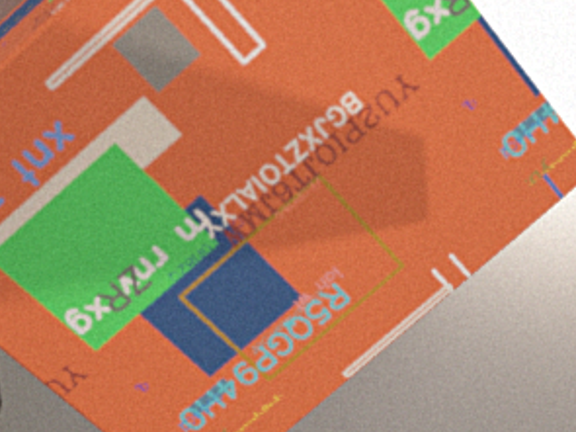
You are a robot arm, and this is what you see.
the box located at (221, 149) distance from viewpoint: 14 cm
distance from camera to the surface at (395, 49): 14 cm
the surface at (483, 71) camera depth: 15 cm
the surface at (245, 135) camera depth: 14 cm
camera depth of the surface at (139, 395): 16 cm
